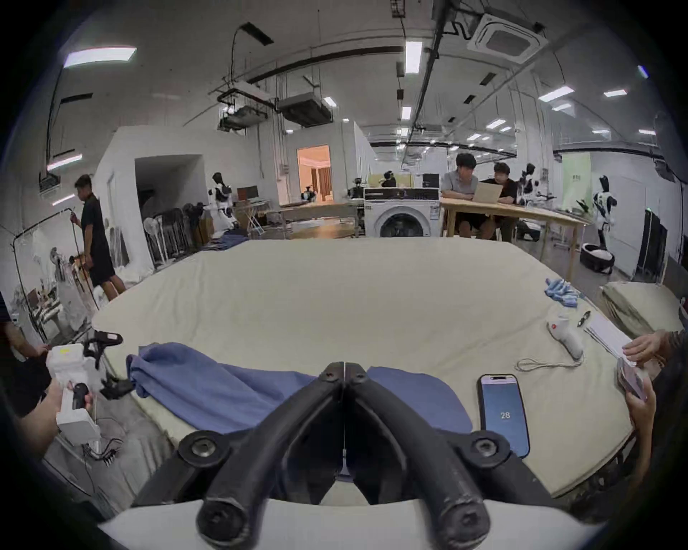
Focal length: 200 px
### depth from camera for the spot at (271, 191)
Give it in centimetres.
583

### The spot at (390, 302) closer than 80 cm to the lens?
yes

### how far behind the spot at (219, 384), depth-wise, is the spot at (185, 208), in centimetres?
359

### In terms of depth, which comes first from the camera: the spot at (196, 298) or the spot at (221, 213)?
spot at (196, 298)

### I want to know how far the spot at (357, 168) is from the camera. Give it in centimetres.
590

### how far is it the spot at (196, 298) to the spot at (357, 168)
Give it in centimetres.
643

